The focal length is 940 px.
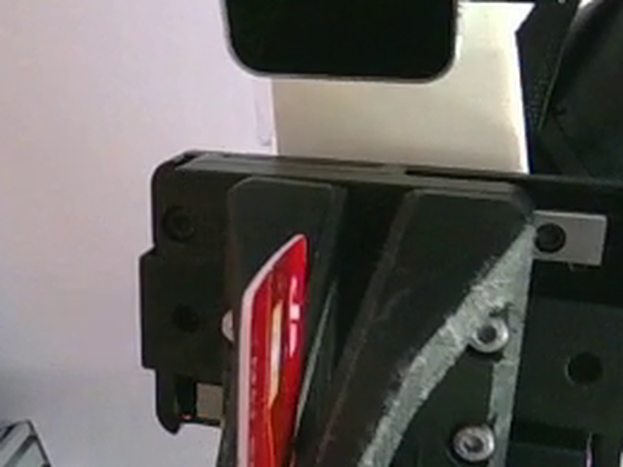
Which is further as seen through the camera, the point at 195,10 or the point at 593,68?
the point at 195,10

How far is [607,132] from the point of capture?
23.8 cm

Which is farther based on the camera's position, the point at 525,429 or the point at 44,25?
the point at 44,25

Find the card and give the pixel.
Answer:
[276,353]

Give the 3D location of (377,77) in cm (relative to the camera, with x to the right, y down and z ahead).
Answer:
(1.1, -2.7, 17.2)

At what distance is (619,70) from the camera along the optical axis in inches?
9.34

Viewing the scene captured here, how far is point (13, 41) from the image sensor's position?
2.285 feet

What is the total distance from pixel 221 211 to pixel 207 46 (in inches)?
21.01

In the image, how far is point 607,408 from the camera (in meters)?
0.182

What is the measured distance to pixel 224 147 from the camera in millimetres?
714

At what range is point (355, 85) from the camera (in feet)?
0.596

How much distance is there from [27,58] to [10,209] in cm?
11.7

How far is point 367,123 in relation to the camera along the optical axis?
0.186m

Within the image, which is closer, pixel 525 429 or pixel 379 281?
pixel 379 281

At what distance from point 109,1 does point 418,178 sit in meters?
0.564

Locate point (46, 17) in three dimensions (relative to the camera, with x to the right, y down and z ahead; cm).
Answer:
(-19.6, -15.8, 69.3)

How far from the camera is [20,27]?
0.694 m

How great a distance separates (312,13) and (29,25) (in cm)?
57.8
